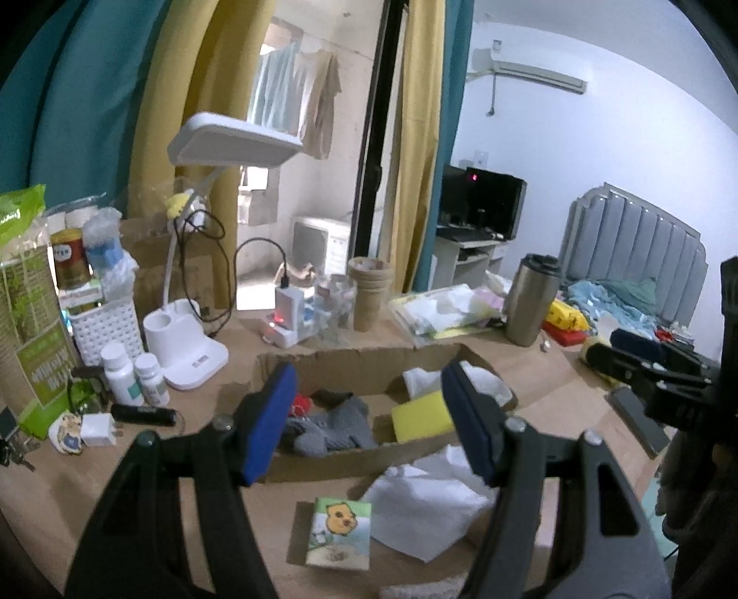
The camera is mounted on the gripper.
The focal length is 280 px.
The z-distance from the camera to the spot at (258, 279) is 243 centimetres.
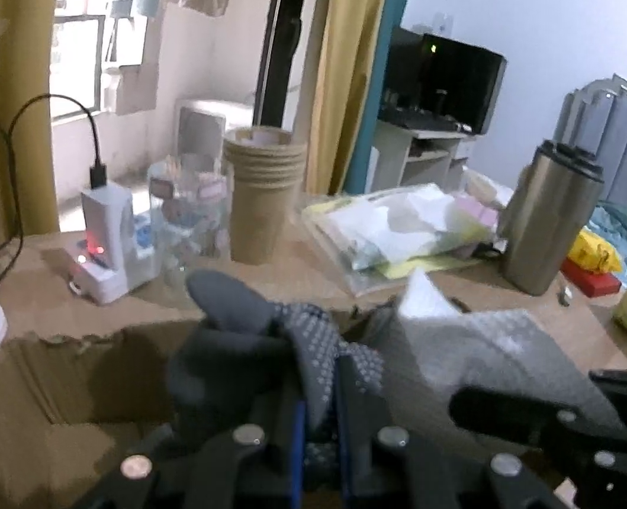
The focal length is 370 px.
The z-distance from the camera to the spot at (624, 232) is 145 centimetres.
